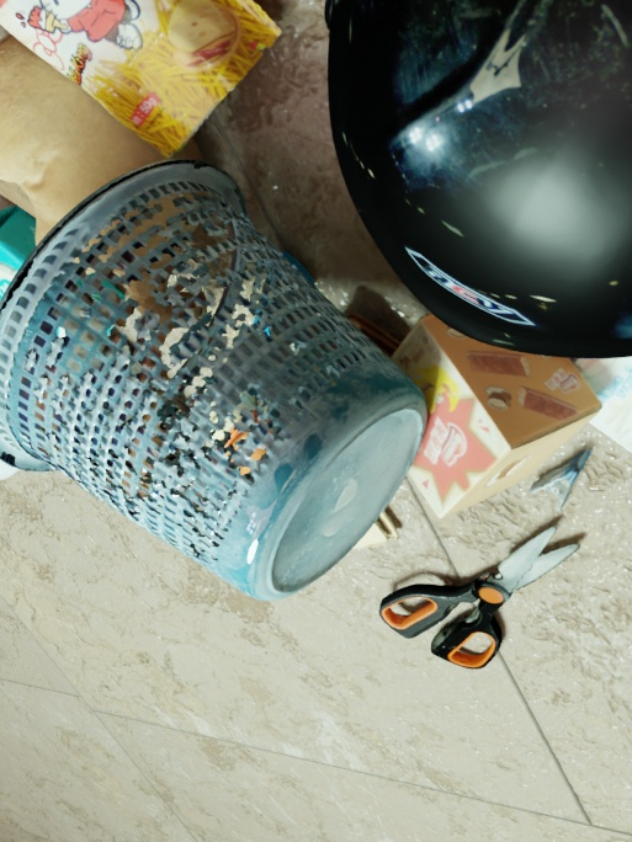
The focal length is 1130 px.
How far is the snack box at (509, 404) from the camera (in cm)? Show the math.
Opposite edges: (393, 354), (600, 407)
Physical size ≈ 12.8 cm
Size in pixels = sqrt((600 - 393)^2 + (407 - 354)^2) = 214 px
Distance from the camera = focal length * physical size / size in pixels = 1130 * 12.8 / 214 = 67.6 cm
